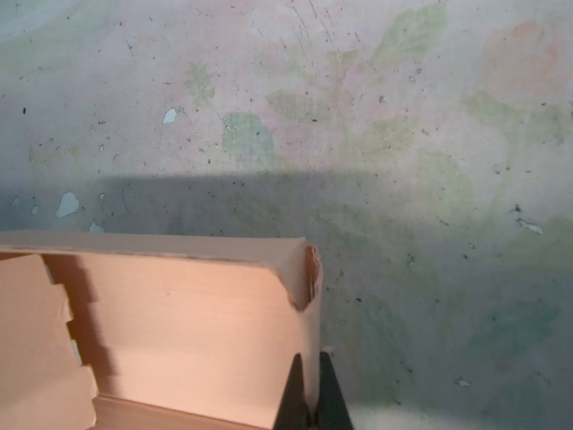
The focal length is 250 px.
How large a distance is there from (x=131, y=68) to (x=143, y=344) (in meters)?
0.191

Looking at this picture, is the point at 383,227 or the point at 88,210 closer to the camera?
the point at 383,227

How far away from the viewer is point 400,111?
0.464 feet

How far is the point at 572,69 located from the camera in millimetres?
119

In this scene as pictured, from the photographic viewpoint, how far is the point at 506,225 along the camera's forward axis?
11.5 cm

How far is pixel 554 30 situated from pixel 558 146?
2.49 inches

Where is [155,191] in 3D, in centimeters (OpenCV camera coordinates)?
(-9.0, -1.5, 18.1)

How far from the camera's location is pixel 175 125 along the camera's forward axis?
0.187 m

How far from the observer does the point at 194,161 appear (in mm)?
176

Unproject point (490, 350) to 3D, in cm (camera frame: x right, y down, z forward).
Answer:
(9.8, 6.1, 10.7)

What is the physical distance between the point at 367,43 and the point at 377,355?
17.3 cm

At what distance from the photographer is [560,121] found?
116 mm

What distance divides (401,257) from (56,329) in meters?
0.188

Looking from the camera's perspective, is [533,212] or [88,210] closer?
[533,212]

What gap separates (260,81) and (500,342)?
19.6cm

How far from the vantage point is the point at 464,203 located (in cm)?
12.3

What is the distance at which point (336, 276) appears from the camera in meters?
0.135

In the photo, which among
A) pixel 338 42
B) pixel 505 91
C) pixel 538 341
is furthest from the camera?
pixel 338 42

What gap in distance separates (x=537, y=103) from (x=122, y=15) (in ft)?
0.992

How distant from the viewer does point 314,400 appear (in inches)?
2.71

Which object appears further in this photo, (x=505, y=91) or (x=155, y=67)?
(x=155, y=67)

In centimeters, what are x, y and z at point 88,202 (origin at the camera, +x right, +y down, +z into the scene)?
(-14.5, -0.8, 19.7)

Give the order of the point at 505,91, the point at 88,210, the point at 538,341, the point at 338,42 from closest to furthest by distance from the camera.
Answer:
1. the point at 538,341
2. the point at 505,91
3. the point at 338,42
4. the point at 88,210
